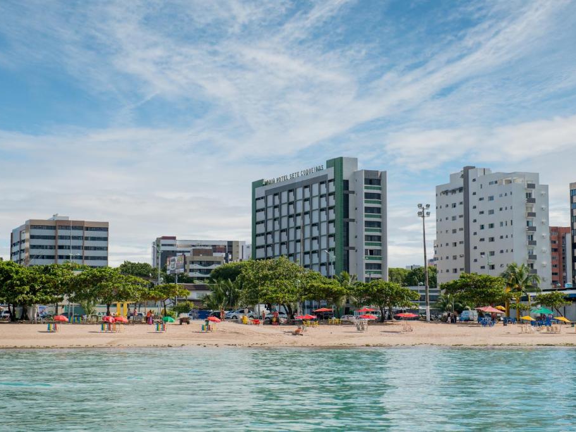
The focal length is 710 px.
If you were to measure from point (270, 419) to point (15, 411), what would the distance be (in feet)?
36.1

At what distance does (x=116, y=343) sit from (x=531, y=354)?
36.7 m

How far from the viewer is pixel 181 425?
2783 cm

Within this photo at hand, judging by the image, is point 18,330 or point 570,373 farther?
point 18,330

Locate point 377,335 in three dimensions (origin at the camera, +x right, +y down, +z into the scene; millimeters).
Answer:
(9617, 12804, 75983)

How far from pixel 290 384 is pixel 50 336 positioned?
36686 millimetres

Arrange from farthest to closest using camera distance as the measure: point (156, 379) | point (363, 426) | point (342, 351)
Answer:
point (342, 351)
point (156, 379)
point (363, 426)

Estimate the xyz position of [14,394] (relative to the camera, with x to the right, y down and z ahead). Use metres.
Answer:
(-13.49, 8.84, 35.34)

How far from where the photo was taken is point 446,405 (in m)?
32.8

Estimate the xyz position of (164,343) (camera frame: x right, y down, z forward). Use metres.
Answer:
(-11.72, 12.09, 67.44)

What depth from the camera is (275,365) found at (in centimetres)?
5005

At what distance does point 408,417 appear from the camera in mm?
30126

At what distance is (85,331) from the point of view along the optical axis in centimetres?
7390

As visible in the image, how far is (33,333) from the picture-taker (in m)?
70.8

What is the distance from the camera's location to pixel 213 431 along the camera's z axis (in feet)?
88.2

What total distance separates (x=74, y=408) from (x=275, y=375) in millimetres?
15572

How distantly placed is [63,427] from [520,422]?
18.0 m

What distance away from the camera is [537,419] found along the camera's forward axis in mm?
29279

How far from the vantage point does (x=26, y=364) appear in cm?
4941

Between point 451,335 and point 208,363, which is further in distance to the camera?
point 451,335

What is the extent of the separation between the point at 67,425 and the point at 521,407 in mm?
19825

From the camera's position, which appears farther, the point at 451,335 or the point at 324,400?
the point at 451,335

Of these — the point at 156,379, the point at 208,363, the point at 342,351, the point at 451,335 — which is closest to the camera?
the point at 156,379
